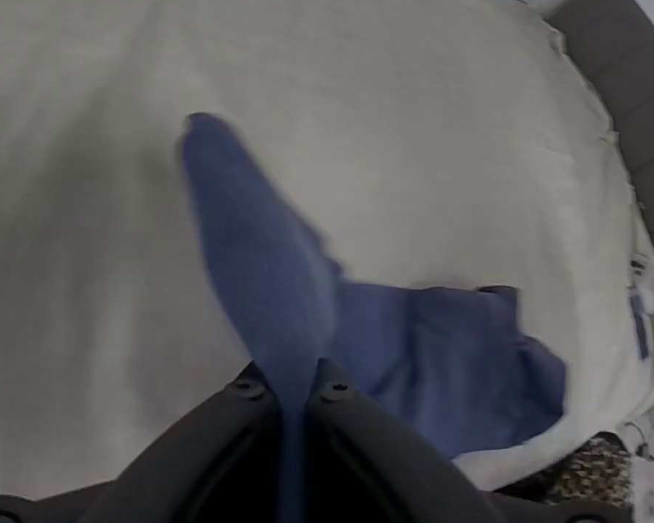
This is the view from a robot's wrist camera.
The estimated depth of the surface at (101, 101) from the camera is 9.8 inches.
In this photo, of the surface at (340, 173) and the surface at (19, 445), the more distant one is the surface at (340, 173).
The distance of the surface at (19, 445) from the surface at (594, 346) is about 27.7 inches.
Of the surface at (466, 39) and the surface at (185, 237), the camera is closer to the surface at (185, 237).
